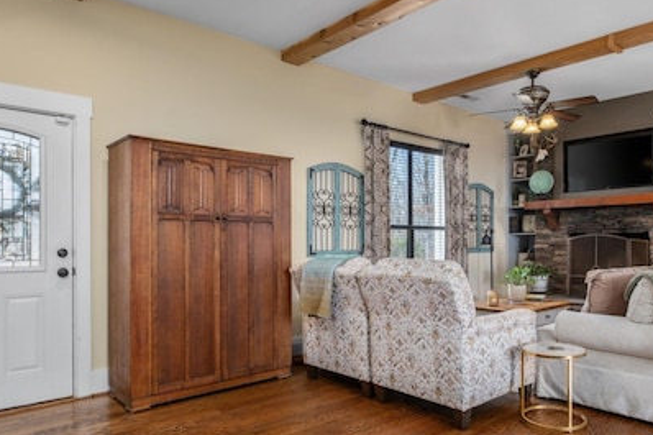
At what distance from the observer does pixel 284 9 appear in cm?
416

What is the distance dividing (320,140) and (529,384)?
318 centimetres

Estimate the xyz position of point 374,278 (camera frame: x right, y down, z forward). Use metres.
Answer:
(0.34, 0.41, 3.38)

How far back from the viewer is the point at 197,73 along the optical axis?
15.1 ft

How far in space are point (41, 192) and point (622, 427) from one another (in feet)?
13.7

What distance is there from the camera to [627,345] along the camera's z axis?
2944 mm

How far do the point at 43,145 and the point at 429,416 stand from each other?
3265 mm

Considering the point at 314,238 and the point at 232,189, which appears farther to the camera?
the point at 314,238

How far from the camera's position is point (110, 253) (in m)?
4.07

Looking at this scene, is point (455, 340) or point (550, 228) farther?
point (550, 228)

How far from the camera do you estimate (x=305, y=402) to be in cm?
359

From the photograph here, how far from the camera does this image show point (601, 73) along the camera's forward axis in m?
5.22

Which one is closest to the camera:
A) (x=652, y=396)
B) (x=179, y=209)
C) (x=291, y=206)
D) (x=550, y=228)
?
(x=652, y=396)

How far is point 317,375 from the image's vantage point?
167 inches

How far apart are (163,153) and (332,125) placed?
2.17 metres

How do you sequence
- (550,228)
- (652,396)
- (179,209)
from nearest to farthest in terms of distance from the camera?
(652,396), (179,209), (550,228)

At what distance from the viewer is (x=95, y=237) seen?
4068mm

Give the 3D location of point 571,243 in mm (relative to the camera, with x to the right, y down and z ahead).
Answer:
(3399, 364, 6556)

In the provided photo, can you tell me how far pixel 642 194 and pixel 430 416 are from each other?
4.29m

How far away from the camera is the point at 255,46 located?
4.92 metres

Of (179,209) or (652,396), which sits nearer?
(652,396)

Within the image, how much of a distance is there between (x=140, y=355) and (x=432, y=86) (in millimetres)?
4289

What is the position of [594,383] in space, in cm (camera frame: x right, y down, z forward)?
(177, 110, 308)
